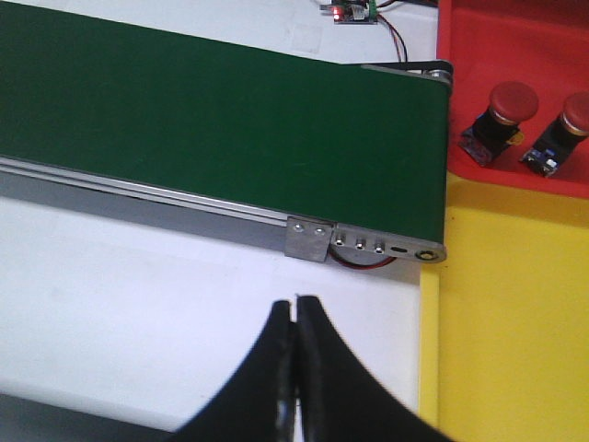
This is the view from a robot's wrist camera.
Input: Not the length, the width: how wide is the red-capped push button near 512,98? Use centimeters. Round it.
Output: Approximately 4 centimeters.
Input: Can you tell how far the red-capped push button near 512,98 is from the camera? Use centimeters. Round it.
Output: Approximately 36 centimeters.
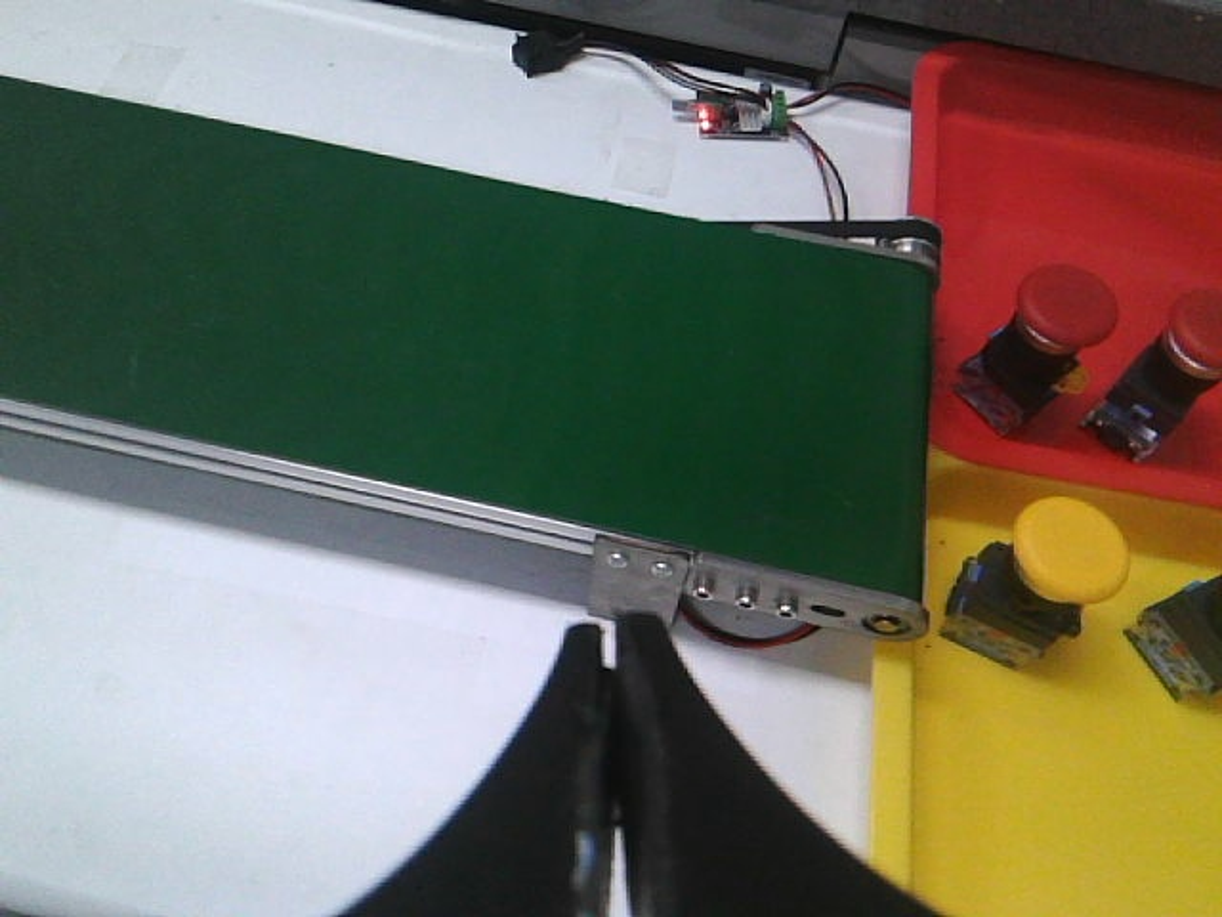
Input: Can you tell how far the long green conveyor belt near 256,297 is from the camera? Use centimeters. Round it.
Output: Approximately 36 centimeters.
